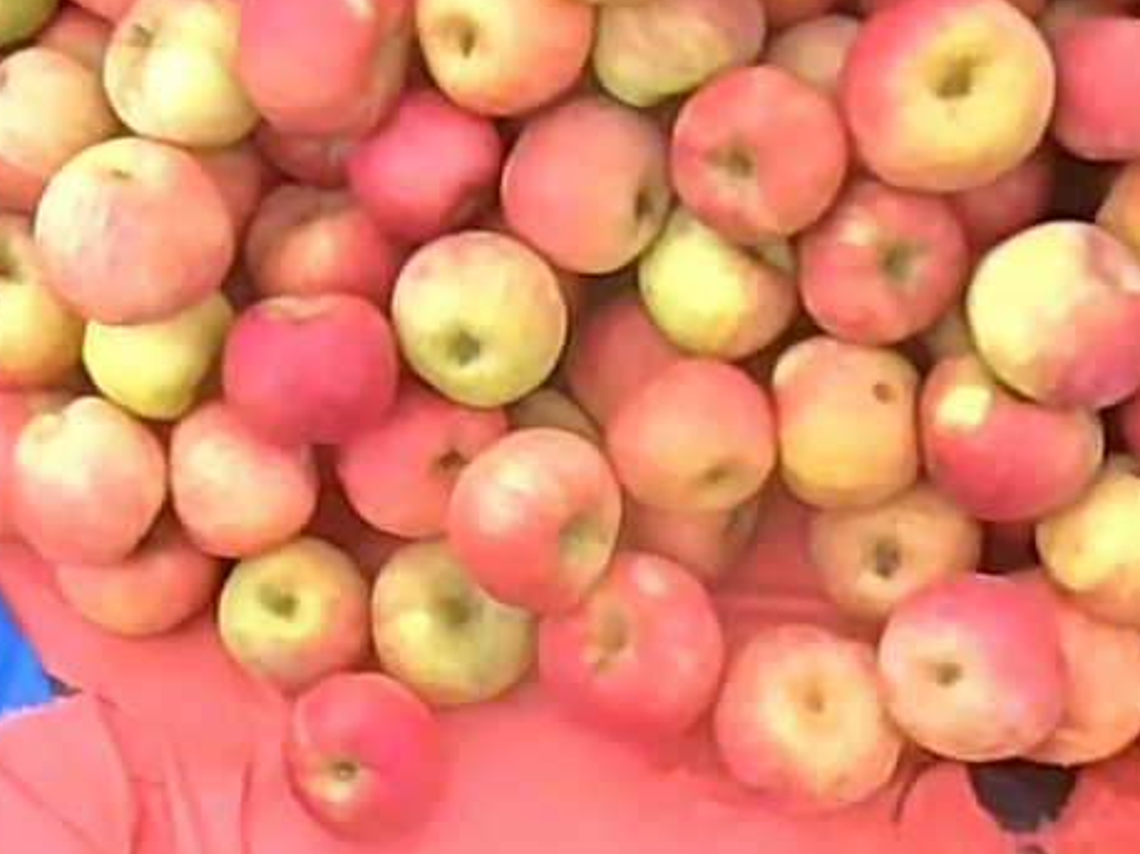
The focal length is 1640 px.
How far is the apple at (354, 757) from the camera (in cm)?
70.1
